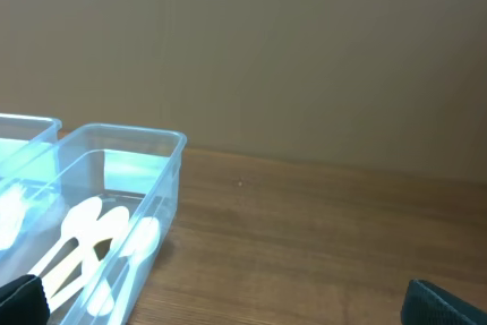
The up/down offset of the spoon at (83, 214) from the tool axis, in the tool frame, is 6.0 inches down.
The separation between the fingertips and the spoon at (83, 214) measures 13.9 inches.
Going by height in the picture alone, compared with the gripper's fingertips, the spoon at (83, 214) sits higher.
